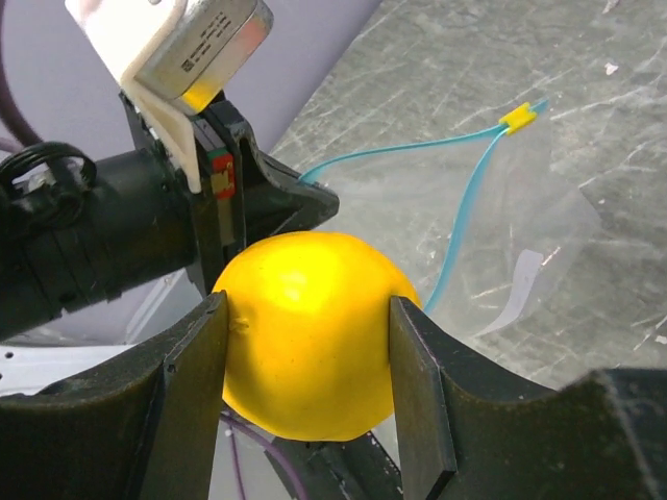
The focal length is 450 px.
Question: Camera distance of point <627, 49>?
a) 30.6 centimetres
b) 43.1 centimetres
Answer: b)

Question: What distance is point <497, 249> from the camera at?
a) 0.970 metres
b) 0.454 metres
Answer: b)

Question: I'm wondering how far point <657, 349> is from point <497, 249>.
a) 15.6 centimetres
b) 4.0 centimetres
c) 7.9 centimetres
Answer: a)

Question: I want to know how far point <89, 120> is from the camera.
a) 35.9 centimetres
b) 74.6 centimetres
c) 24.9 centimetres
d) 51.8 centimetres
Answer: d)

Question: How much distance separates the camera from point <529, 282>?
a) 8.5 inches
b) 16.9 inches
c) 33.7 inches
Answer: b)

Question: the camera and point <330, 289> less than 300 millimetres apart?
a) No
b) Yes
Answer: b)

